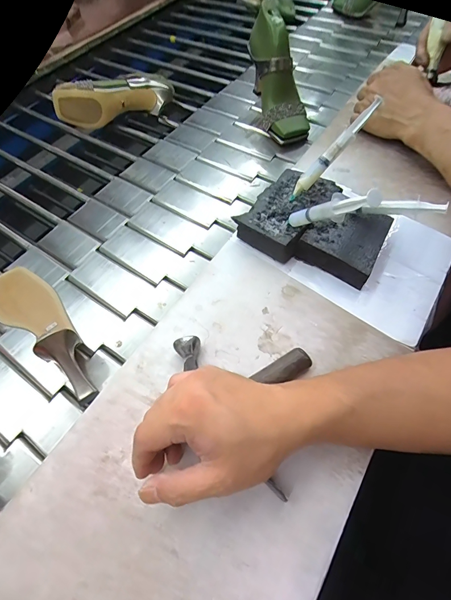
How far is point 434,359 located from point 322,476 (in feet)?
0.47

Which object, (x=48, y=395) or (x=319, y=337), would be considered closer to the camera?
(x=319, y=337)

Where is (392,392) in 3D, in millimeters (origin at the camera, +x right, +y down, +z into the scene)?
(134, 74, 269)

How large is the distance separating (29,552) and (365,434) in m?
0.29

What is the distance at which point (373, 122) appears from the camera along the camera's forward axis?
0.50 m

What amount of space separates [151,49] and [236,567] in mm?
1219

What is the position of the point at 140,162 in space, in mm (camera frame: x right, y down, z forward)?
(-159, -257, 620)

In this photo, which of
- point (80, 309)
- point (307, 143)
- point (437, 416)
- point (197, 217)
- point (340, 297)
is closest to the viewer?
point (437, 416)

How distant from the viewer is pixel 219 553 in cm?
27.7

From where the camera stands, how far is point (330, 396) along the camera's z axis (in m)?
0.26

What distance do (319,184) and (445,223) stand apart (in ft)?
0.56

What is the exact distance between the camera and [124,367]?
0.36m

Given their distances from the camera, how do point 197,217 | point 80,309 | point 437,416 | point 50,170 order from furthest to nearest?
point 50,170 > point 197,217 > point 80,309 > point 437,416

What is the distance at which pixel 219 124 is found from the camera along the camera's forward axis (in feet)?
2.30

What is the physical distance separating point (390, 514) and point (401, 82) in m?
0.55

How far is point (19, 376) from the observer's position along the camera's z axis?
42.4 cm

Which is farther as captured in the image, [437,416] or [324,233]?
[324,233]

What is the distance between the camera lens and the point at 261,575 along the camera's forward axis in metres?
0.27

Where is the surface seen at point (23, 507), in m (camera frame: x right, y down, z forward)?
(-0.177, 0.182, 0.300)

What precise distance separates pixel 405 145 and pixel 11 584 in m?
0.66

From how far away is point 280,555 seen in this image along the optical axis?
27.4cm

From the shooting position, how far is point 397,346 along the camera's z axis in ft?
1.16

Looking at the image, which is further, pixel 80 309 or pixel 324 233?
pixel 80 309
